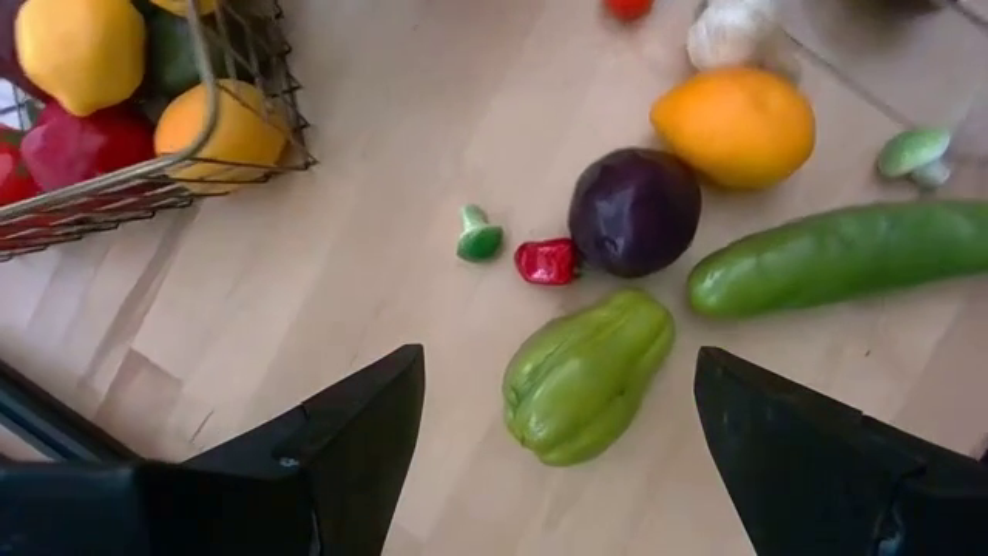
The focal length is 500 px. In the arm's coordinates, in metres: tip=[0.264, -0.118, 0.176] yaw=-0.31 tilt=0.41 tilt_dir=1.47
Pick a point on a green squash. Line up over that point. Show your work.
Green squash: pixel (587, 376)
Where the gripper would land: (546, 335)
Offset right in the image: about 0.020 m
Offset up in the image: about -0.019 m
Image right, in the arm's axes = (cos(yaw), sin(yaw)) = (cos(-0.31), sin(-0.31)) = (0.952, -0.305)
Image up, in the arm's axes = (-sin(yaw), cos(yaw)) = (0.305, 0.952)
Move = offset right * image right + offset up * image up = 0.020 * (0.952, -0.305) + (-0.019) * (0.305, 0.952) = (0.013, -0.024) m
Goal = tip + move = (0.264, -0.118) + (0.013, -0.024) = (0.277, -0.142) m
Length of the move = sqrt(0.013^2 + (-0.024)^2) = 0.027 m
Lined up before moving (within 0.02 m)? 0.027 >= 0.02, so no
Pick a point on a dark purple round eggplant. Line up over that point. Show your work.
Dark purple round eggplant: pixel (633, 209)
Where the gripper would land: (546, 335)
Offset right in the image: about 0.042 m
Offset up in the image: about 0.061 m
Image right, in the arm's axes = (cos(yaw), sin(yaw)) = (cos(-0.31), sin(-0.31)) = (0.952, -0.305)
Image up, in the arm's axes = (-sin(yaw), cos(yaw)) = (0.305, 0.952)
Move = offset right * image right + offset up * image up = 0.042 * (0.952, -0.305) + 0.061 * (0.305, 0.952) = (0.059, 0.045) m
Goal = tip + move = (0.264, -0.118) + (0.059, 0.045) = (0.323, -0.073) m
Length of the move = sqrt(0.059^2 + 0.045^2) = 0.074 m
Lined up before moving (within 0.02 m)? 0.074 >= 0.02, so no
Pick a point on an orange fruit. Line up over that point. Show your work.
Orange fruit: pixel (735, 127)
Where the gripper would land: (546, 335)
Offset right in the image: about 0.090 m
Offset up in the image: about 0.098 m
Image right, in the arm's axes = (cos(yaw), sin(yaw)) = (cos(-0.31), sin(-0.31)) = (0.952, -0.305)
Image up, in the arm's axes = (-sin(yaw), cos(yaw)) = (0.305, 0.952)
Move = offset right * image right + offset up * image up = 0.090 * (0.952, -0.305) + 0.098 * (0.305, 0.952) = (0.116, 0.066) m
Goal = tip + move = (0.264, -0.118) + (0.116, 0.066) = (0.380, -0.052) m
Length of the move = sqrt(0.116^2 + 0.066^2) = 0.133 m
Lined up before moving (within 0.02 m)? 0.133 >= 0.02, so no
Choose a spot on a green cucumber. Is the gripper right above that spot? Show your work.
Green cucumber: pixel (843, 257)
Where the gripper would land: (546, 335)
Offset right in the image: about 0.143 m
Offset up in the image: about 0.036 m
Image right, in the arm's axes = (cos(yaw), sin(yaw)) = (cos(-0.31), sin(-0.31)) = (0.952, -0.305)
Image up, in the arm's axes = (-sin(yaw), cos(yaw)) = (0.305, 0.952)
Move = offset right * image right + offset up * image up = 0.143 * (0.952, -0.305) + 0.036 * (0.305, 0.952) = (0.147, -0.009) m
Goal = tip + move = (0.264, -0.118) + (0.147, -0.009) = (0.411, -0.127) m
Length of the move = sqrt(0.147^2 + (-0.009)^2) = 0.147 m
Lined up (within 0.02 m)? 0.147 >= 0.02, so no
